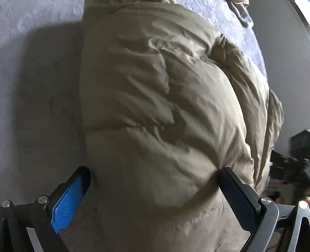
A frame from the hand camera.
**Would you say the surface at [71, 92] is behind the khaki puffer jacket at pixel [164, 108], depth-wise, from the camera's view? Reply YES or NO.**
YES

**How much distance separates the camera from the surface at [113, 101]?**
9.6 cm

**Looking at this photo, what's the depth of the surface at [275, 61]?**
70.6 cm

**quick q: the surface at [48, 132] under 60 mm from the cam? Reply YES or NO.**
NO

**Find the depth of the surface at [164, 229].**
9.2 cm

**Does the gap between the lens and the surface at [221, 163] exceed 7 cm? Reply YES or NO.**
YES

